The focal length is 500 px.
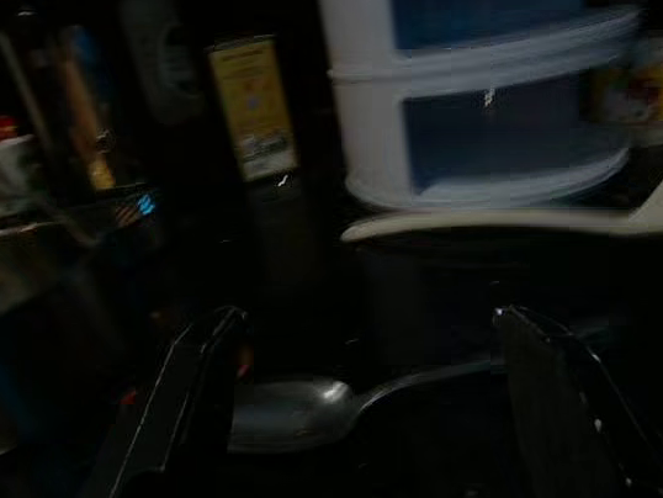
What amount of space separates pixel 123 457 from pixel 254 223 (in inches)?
15.78

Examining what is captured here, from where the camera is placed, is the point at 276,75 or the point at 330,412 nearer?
the point at 330,412

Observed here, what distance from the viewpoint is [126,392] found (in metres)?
0.255

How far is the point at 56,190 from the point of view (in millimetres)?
516

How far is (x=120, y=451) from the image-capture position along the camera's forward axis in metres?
0.066

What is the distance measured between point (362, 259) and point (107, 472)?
29.7cm

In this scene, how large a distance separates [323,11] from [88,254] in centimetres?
25.4

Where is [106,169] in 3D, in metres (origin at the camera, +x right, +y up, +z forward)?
(-0.214, 0.075, 0.481)

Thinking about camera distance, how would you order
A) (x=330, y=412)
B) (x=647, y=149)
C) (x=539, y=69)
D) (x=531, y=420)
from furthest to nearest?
(x=647, y=149)
(x=539, y=69)
(x=330, y=412)
(x=531, y=420)

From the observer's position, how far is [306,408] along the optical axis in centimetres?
20.4

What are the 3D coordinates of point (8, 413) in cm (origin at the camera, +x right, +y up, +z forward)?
(-14.8, -7.5, 22.7)

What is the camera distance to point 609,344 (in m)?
0.220

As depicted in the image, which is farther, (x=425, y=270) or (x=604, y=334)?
(x=425, y=270)

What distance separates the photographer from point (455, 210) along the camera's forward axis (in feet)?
1.219

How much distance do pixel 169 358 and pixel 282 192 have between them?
0.451 m

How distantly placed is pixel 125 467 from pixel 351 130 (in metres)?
0.379

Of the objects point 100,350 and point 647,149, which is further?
point 647,149

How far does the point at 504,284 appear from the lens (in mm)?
288

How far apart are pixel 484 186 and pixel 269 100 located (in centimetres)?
25.0

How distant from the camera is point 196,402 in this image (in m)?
0.075

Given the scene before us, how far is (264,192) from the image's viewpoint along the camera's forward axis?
1.766 feet

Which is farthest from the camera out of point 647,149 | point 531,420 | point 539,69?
point 647,149

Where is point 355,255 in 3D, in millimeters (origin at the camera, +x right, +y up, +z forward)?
(17, -5, 363)
